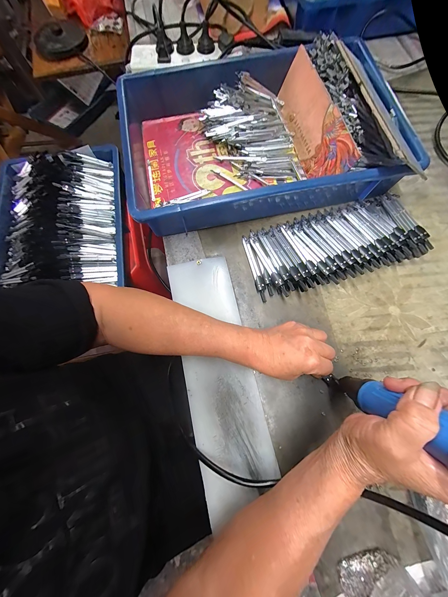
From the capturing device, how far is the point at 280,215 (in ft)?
1.213

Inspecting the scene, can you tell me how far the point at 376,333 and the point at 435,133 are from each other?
390 mm

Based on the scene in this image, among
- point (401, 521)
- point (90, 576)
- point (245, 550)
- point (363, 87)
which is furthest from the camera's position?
point (363, 87)

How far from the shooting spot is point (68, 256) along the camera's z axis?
1.457ft

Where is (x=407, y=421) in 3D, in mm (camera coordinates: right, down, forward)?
(123, 83, 145)

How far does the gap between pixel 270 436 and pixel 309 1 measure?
0.728 meters

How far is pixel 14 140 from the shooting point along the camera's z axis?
848 mm

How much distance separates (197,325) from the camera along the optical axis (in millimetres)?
262

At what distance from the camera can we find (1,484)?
144 mm

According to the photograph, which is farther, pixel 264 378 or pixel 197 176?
pixel 197 176

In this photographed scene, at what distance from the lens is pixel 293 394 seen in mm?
295

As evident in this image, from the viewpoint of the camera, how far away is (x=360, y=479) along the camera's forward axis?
176mm

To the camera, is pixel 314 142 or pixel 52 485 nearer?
pixel 52 485

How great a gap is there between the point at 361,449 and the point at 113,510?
0.747 feet

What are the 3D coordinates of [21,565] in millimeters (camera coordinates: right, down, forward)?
(-128, 170, 137)

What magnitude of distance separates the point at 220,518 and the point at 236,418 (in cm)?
10.5

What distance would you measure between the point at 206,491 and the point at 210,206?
0.360m

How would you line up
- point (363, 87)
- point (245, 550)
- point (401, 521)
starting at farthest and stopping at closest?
1. point (363, 87)
2. point (401, 521)
3. point (245, 550)

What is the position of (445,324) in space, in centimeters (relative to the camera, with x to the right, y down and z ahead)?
(32.4, 3.8, 31.5)

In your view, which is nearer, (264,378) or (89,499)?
(89,499)

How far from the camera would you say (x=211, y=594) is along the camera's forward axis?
0.186 meters

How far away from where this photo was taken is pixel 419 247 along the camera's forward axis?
1.055 feet

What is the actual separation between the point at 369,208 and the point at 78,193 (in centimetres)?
58.9
